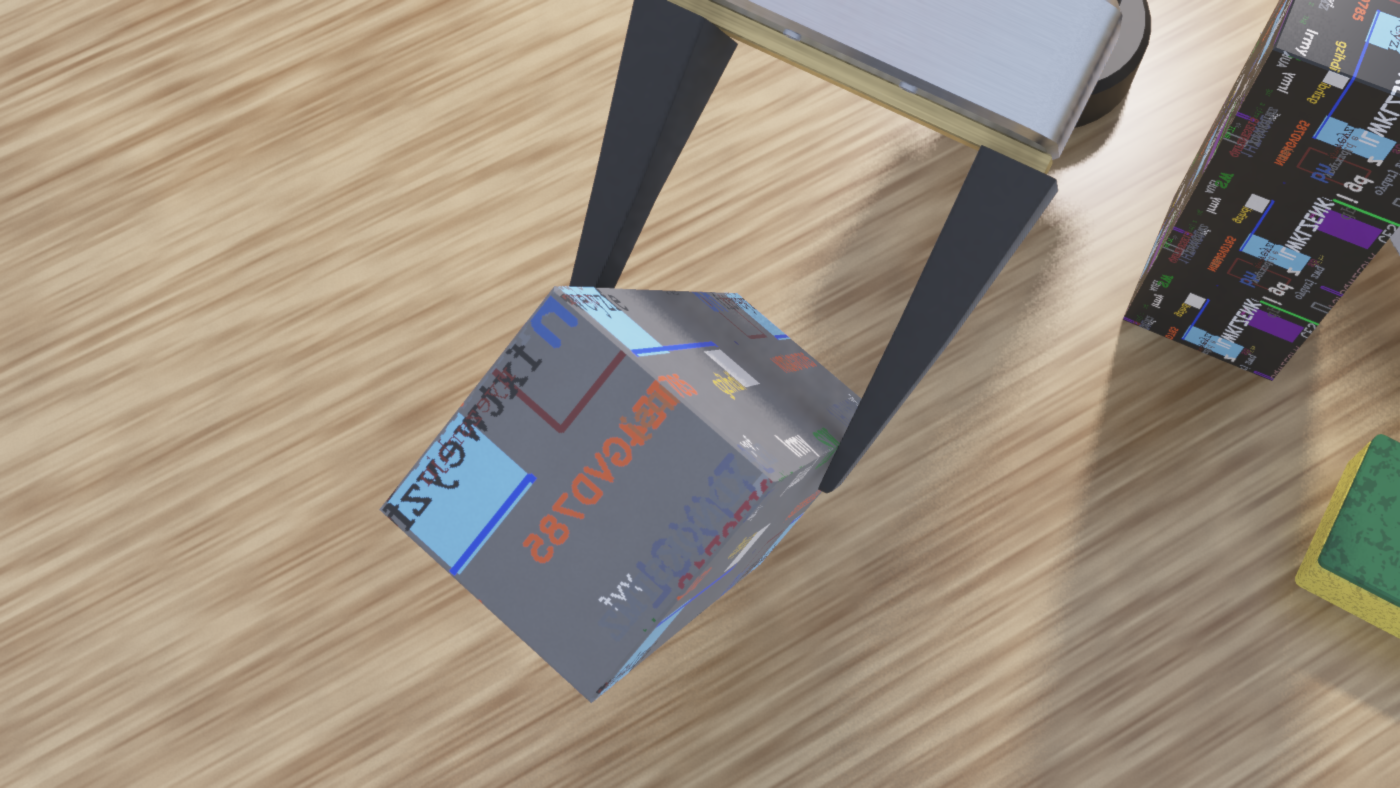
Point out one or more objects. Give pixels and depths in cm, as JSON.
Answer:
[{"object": "box", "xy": [623, 470], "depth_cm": 35.8}]

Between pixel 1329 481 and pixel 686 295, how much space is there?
14.17 inches

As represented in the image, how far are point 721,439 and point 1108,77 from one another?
0.452 m

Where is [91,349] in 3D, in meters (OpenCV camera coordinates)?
(-0.274, -0.020, 0.721)

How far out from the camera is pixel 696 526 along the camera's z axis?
354 mm

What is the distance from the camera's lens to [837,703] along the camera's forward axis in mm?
658

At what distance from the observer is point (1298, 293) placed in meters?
0.646

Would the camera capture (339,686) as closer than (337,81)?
Yes

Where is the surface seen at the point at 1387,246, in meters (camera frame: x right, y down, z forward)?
(0.318, -0.068, 0.740)

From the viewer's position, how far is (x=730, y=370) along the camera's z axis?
0.422 metres

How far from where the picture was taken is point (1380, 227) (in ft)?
1.927

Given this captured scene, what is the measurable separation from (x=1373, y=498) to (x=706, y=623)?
27.9cm

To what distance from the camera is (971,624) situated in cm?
67.1

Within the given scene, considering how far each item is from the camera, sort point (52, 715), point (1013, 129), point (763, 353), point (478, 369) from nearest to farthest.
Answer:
point (1013, 129) → point (763, 353) → point (52, 715) → point (478, 369)

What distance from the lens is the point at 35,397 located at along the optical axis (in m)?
0.712

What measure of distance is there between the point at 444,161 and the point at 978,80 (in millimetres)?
403

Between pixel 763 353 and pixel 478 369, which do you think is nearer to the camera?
pixel 763 353

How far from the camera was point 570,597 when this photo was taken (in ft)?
1.188
